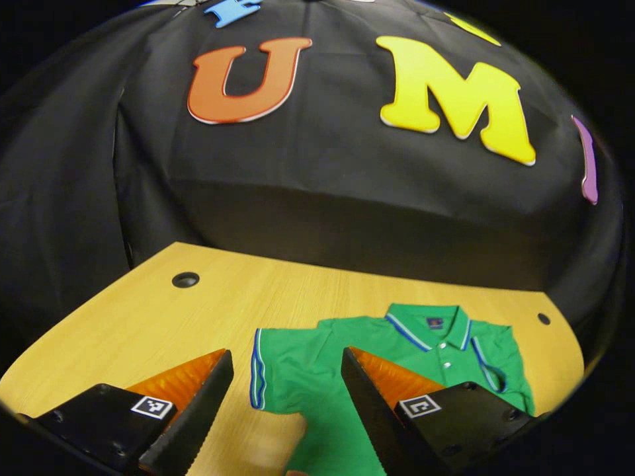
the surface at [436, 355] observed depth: 0.243 metres
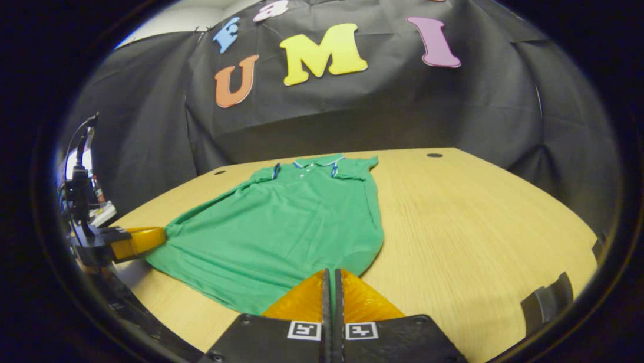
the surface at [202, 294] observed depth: 0.137 metres
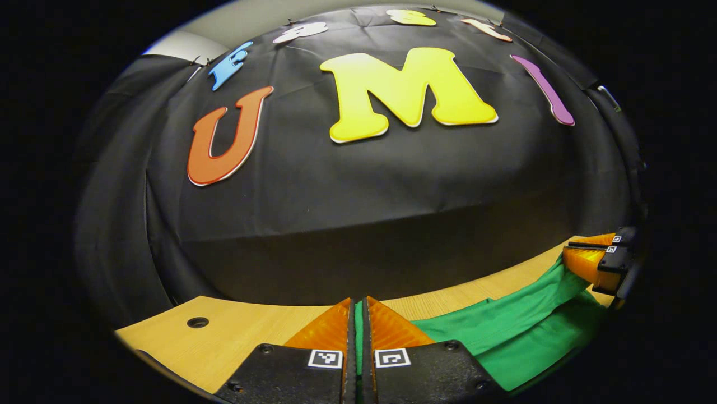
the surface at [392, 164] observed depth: 0.278 metres
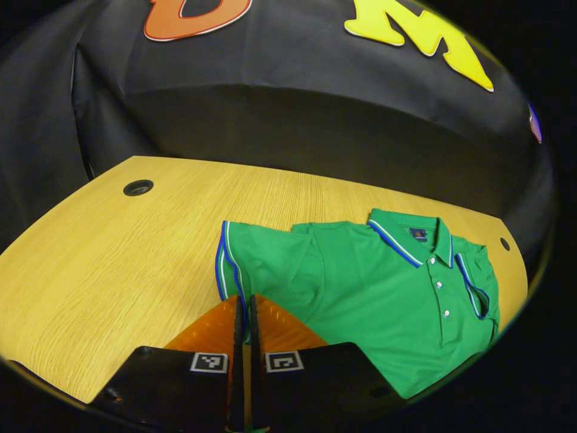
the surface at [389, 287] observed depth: 0.177 metres
